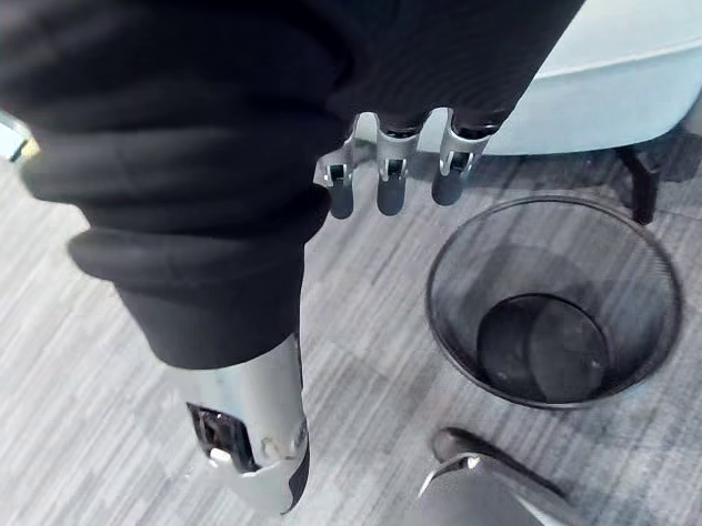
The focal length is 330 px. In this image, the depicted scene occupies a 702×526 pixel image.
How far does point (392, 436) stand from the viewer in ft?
1.745

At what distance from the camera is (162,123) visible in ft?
0.130

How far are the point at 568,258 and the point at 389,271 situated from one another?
0.297 meters

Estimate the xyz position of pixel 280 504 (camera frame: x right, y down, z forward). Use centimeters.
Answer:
(-1.7, 5.8, 7.8)

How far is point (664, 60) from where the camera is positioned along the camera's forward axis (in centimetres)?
27.8

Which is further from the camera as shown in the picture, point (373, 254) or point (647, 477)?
point (373, 254)

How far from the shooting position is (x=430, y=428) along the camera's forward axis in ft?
1.699

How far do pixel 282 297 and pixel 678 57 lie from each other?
15.34 inches

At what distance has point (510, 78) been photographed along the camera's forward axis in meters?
0.069

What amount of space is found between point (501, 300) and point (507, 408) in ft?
0.557

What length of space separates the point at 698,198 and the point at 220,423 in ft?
2.405

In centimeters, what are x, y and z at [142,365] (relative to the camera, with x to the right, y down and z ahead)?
(-53.7, 26.5, 84.3)

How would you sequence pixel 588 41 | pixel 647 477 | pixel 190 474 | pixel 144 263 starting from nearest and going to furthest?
pixel 144 263
pixel 588 41
pixel 647 477
pixel 190 474

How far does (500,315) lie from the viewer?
55.4 cm

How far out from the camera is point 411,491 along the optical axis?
1.602 ft

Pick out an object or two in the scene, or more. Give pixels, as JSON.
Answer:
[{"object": "small black mesh bin", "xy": [447, 277]}]

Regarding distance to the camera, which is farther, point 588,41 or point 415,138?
point 588,41

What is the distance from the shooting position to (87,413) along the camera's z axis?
854 millimetres
